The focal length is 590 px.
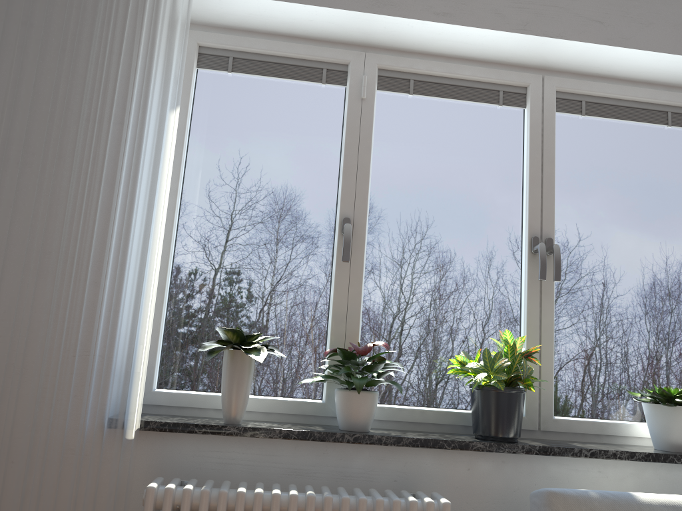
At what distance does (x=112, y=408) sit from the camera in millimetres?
1776

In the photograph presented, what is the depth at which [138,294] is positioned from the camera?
186cm

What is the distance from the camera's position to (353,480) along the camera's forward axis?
190cm

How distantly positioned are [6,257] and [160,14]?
37.3 inches

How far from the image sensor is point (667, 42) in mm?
2321

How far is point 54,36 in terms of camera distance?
1962 millimetres

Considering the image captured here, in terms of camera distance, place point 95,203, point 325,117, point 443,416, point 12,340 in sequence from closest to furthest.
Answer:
point 12,340
point 95,203
point 443,416
point 325,117

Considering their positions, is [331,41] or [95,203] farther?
[331,41]

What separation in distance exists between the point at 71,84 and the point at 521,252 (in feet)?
5.74

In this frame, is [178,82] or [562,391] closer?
[178,82]

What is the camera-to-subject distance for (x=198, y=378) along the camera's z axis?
215 centimetres

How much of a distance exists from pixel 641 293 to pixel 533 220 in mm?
542

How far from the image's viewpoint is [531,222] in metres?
2.36

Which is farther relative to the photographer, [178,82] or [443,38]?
[443,38]

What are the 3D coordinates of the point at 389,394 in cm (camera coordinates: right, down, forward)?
(18, 48, 222)

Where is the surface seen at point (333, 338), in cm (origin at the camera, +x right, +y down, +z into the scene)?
(-3, 27, 219)

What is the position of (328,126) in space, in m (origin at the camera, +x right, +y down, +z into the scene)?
(-0.05, -0.56, 2.37)

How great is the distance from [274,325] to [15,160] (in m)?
1.02

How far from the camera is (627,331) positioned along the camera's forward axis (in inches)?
93.2

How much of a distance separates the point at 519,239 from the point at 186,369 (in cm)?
139

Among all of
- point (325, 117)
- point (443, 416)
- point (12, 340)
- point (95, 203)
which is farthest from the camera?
point (325, 117)

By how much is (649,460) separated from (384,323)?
39.8 inches

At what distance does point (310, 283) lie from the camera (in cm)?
225
